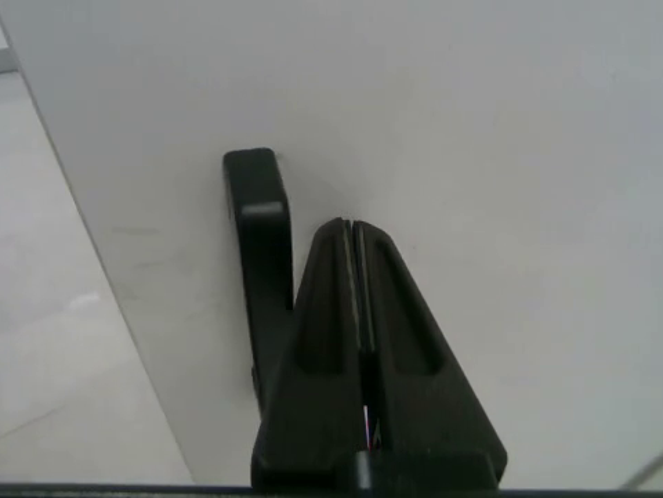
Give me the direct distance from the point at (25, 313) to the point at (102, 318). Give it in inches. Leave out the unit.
6.2
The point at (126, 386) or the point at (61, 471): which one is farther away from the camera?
point at (126, 386)
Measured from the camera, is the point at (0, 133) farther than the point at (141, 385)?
yes
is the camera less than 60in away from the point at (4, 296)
yes
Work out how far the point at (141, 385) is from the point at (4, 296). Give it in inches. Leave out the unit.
14.8
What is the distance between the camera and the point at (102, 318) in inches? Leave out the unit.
34.9
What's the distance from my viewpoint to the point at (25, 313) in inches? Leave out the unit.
34.7
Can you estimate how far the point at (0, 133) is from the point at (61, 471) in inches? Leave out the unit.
46.4
